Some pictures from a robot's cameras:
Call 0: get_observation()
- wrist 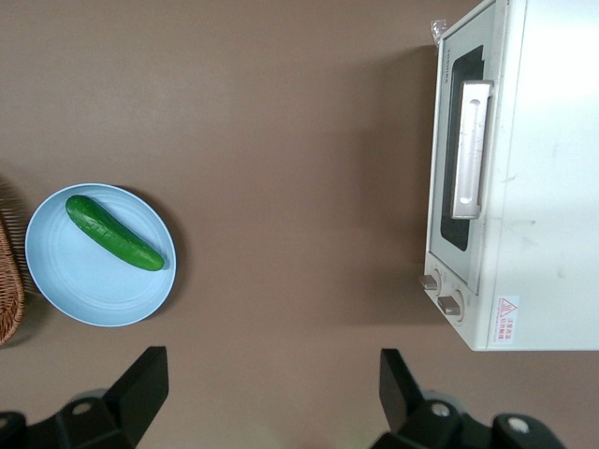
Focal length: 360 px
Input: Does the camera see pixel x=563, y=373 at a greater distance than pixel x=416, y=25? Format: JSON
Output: {"result": true}
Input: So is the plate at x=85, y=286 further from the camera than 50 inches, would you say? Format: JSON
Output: {"result": false}
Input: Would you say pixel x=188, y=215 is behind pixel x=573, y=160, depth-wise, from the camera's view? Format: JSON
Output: {"result": true}
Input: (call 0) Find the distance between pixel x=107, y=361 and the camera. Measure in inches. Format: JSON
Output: {"result_in": 23.7}
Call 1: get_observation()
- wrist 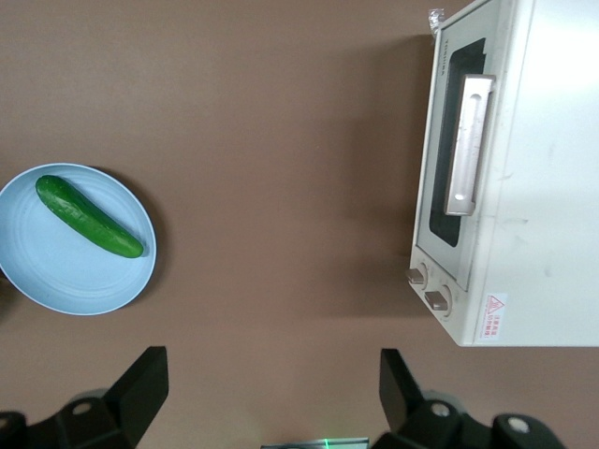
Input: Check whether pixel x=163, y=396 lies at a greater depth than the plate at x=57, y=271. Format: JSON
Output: {"result": false}
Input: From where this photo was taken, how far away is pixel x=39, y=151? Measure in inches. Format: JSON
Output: {"result_in": 19.5}
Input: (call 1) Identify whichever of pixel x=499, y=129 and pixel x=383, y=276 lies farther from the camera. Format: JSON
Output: {"result": "pixel x=383, y=276"}
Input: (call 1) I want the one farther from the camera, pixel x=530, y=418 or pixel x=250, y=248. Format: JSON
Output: {"result": "pixel x=250, y=248"}
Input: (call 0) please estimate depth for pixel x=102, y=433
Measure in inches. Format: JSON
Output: {"result_in": 3.2}
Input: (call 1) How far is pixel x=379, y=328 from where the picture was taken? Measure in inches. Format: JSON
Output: {"result_in": 23.7}
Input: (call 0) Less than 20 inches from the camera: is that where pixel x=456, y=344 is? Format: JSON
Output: {"result": false}
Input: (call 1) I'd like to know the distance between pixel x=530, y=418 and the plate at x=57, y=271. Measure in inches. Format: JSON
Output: {"result_in": 24.1}
